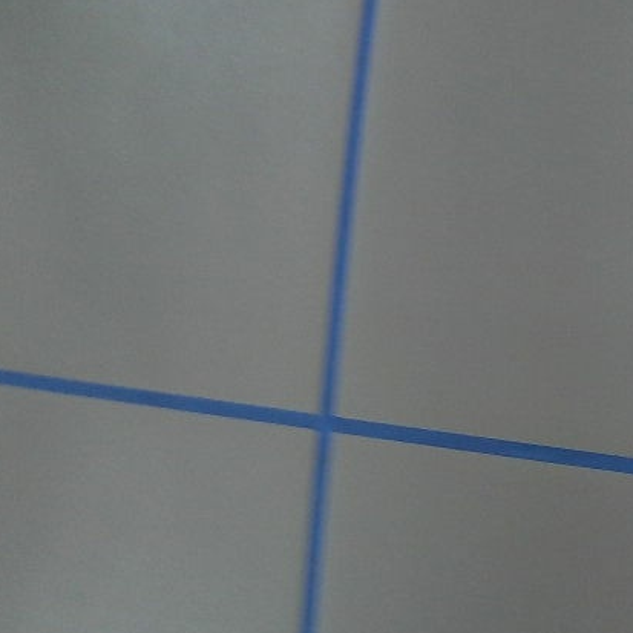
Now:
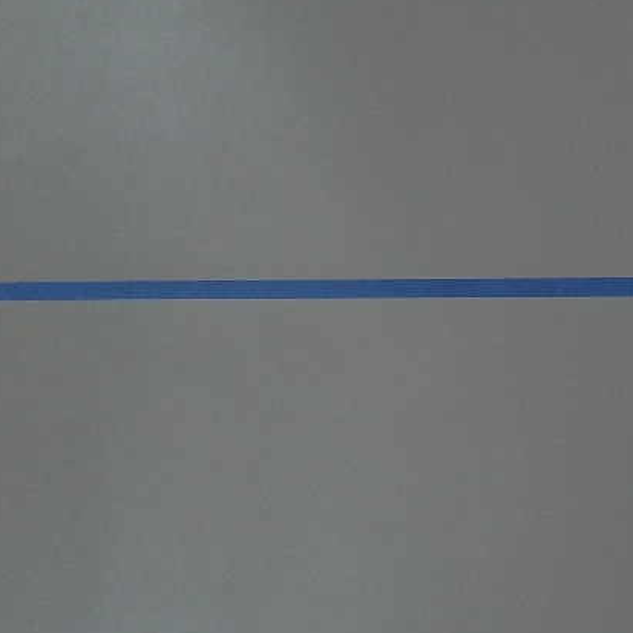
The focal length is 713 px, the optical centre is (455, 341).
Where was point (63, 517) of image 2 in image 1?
out of view
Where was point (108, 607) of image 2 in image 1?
out of view
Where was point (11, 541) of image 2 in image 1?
out of view
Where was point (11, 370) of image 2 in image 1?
out of view
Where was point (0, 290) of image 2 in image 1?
out of view
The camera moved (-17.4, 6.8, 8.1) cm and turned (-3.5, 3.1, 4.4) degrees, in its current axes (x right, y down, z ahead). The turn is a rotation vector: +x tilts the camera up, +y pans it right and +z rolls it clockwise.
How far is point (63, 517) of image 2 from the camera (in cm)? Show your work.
Match in image 1: out of view, so can't triangulate
Depth ≈ 38.6 cm
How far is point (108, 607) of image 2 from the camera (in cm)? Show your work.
Match in image 1: out of view, so can't triangulate
Depth ≈ 38.5 cm
